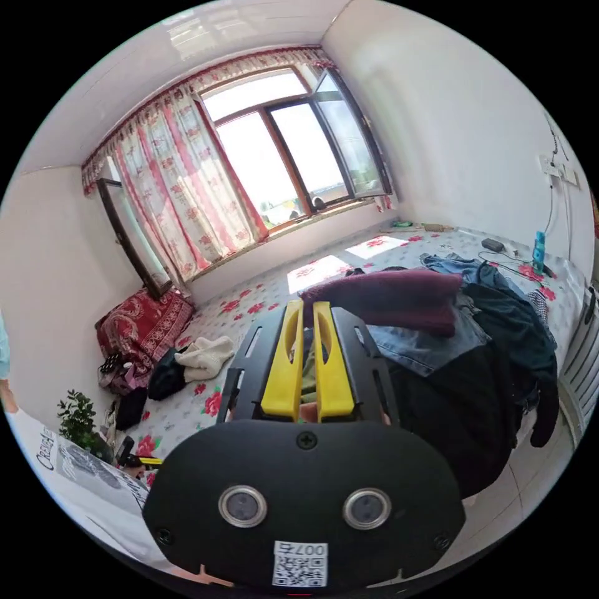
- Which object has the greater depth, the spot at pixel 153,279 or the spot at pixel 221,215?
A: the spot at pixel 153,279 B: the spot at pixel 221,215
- B
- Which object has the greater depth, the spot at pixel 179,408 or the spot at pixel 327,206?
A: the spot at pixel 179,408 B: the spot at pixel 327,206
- B
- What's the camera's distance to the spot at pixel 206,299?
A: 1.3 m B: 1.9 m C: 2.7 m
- B
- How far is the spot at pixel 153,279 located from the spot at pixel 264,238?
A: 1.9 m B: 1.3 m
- B
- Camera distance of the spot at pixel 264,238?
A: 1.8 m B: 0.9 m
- A
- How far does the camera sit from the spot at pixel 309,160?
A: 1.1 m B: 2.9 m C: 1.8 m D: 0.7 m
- C
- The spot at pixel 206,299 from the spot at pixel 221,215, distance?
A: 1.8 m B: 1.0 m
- B
